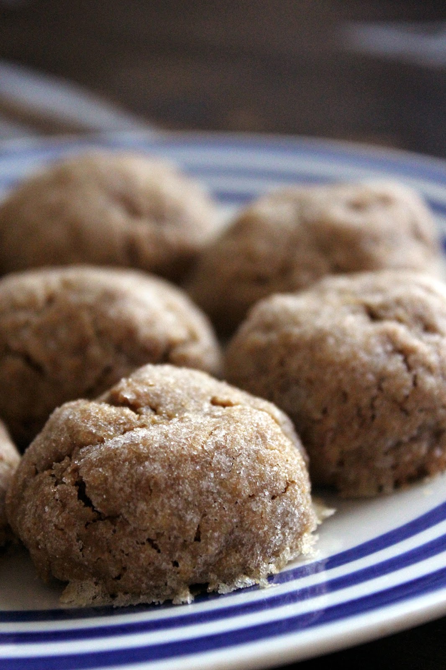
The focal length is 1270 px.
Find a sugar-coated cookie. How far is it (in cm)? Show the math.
Position in the image: (162, 491)
Endpoints: (7, 510), (307, 475)
Span in pixels = sqrt((307 - 7)^2 + (510 - 475)^2) = 302 px
Physical span ≈ 5.0 cm
Depth = focal length * physical span / span in pixels = 1270 * 5.0 / 302 = 21.0 cm
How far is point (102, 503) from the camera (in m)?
0.207
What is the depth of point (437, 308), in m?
0.245
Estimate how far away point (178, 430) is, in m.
0.213
